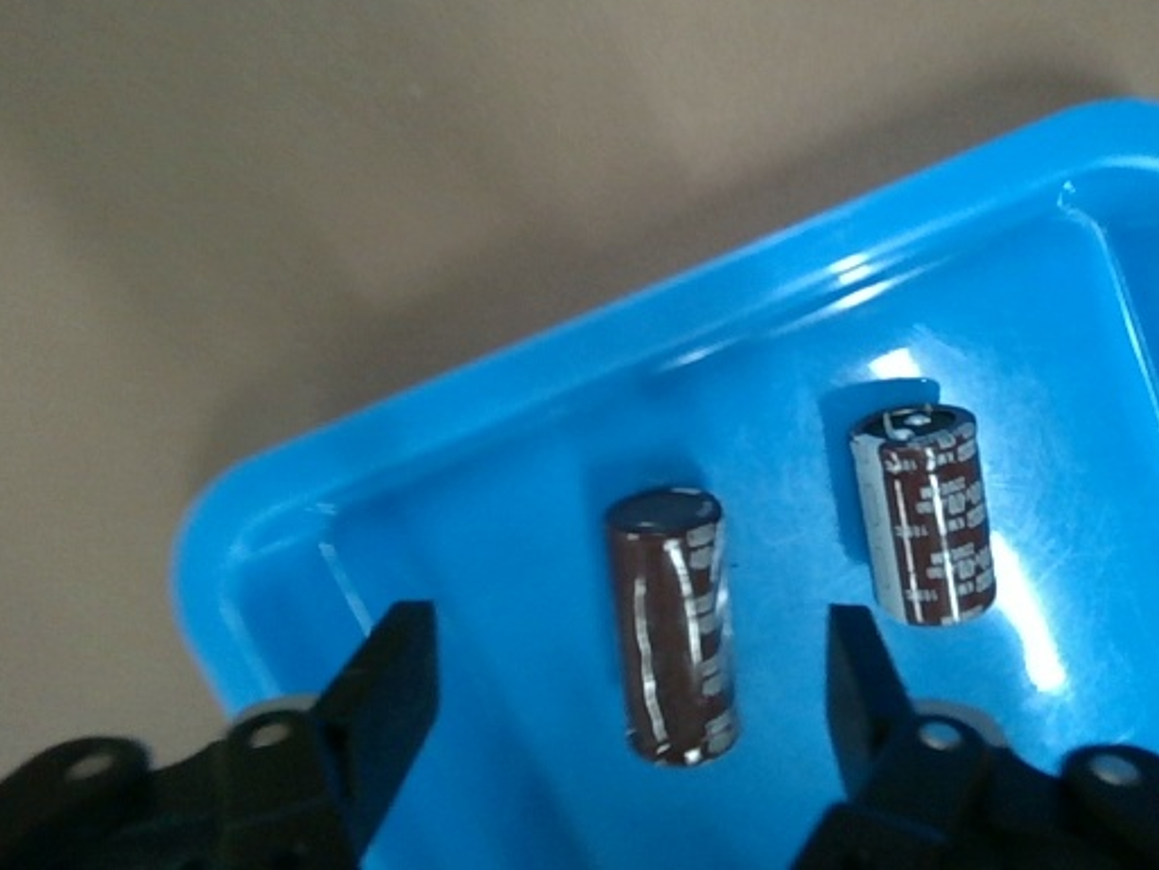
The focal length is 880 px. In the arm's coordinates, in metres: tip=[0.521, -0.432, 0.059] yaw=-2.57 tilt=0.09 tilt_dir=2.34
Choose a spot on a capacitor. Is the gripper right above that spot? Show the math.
Capacitor: pixel (665, 532)
Spot straight below the gripper: (636, 585)
Gap right in the image ≈ 0.007 m
Gap up in the image ≈ 0.012 m
Image right, in the arm's axes = (cos(yaw), sin(yaw)) = (cos(-2.57), sin(-2.57)) = (-0.841, -0.541)
Image up, in the arm's axes = (-sin(yaw), cos(yaw)) = (0.541, -0.841)
Move = gap right * image right + gap up * image up = 0.007 * (-0.841, -0.541) + 0.012 * (0.541, -0.841) = (0.001, -0.014) m
Goal = tip + move = (0.521, -0.432) + (0.001, -0.014) = (0.522, -0.446) m
Length of the move = sqrt(0.001^2 + (-0.014)^2) = 0.014 m
Lined up (within 0.02 m)? 0.014 < 0.02, so yes
